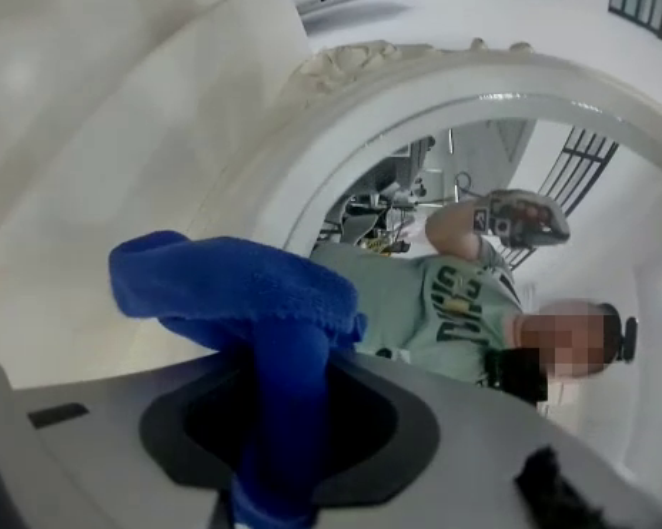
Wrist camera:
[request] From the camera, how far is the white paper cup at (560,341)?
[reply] I can't tell, because I don't see any white paper cup.
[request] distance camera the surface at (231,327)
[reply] Approx. 81 millimetres
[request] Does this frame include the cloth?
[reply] Yes
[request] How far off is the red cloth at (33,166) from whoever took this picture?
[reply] I can't spot any red cloth.
